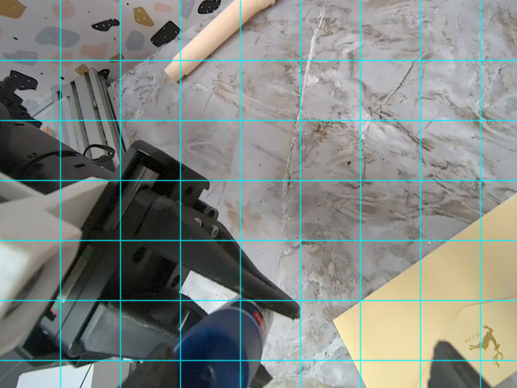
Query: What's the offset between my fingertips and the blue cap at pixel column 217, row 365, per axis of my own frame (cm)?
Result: Left 2.4 cm; down 0.5 cm; forward 0.2 cm
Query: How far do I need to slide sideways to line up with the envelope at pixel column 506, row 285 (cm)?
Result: Right 18.7 cm
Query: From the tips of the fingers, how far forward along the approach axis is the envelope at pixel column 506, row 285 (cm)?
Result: Around 16.6 cm
